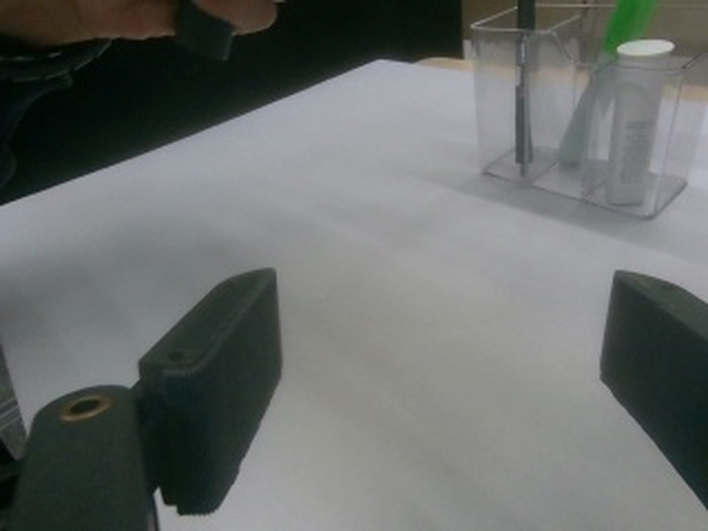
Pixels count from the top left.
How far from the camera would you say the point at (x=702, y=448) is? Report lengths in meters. 0.065 m
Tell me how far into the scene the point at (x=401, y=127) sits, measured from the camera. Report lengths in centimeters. 44.8 cm
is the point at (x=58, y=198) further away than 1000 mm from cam nope
